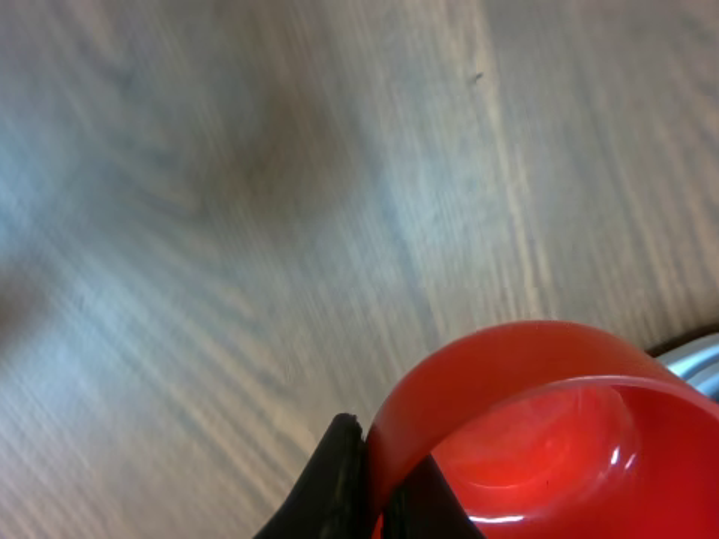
Query: Estimate the camera's range to the spot at pixel (382, 231). Answer in inches. A rough figure will do.
Result: 10 inches
Query: What's the z-distance of the spot at pixel (156, 367) from the camera, in inches? A rough figure will do.
Result: 10 inches
Query: Is the spot at pixel (170, 457) farther from the camera than the spot at pixel (216, 165)? Write 1 for yes and 0 for no.
Result: 1
Query: Nearer to camera: the spot at pixel (451, 503), or the spot at pixel (507, 315)?
Result: The spot at pixel (451, 503)
